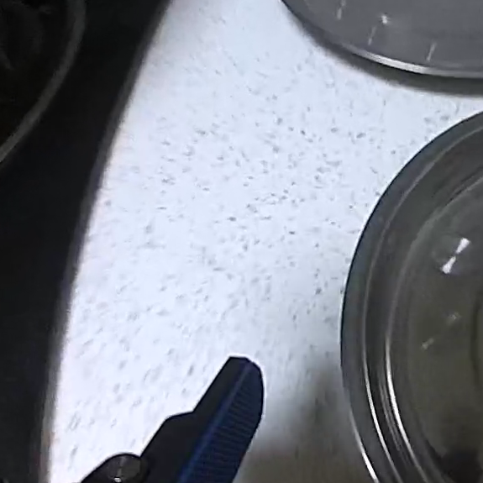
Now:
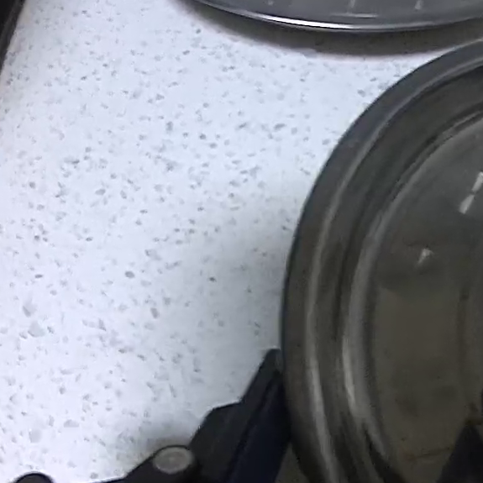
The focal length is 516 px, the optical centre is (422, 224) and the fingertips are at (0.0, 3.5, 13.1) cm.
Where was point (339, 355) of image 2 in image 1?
[386, 308]
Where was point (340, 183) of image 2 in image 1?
[407, 188]
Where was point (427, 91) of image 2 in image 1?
[482, 132]
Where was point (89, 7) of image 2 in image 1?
[226, 16]
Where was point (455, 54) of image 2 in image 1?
out of view
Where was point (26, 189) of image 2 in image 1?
[161, 145]
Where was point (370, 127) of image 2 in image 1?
[434, 152]
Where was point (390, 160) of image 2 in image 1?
[449, 175]
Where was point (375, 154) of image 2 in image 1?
[436, 170]
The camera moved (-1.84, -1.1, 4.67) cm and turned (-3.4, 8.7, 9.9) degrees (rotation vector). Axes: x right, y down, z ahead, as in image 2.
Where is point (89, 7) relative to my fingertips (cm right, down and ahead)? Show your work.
In image 1: (226, 16)
Lens distortion: too large to triangulate
Depth by eye ≈ 15.1 cm
Right of the camera ≈ -12.5 cm
Down from the camera ≈ -8.1 cm
From the fingertips = (right, down, depth) − fingertips = (-12.5, -8.1, 15.1) − (0.0, 3.5, 13.1) = (-12.5, -11.6, 2.0) cm
If I closed now, would that point be between the fingertips? no
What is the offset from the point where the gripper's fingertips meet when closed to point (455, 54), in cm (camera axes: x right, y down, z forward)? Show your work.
In image 1: out of view, so can't triangulate
Depth by eye ≈ 14.0 cm
Right of the camera ≈ 0.9 cm
Down from the camera ≈ -4.8 cm
From the fingertips = (right, down, depth) − fingertips = (0.9, -4.8, 14.0) − (0.0, 3.5, 13.1) = (0.9, -8.3, 0.9) cm
If I closed now, would that point be between the fingertips? no
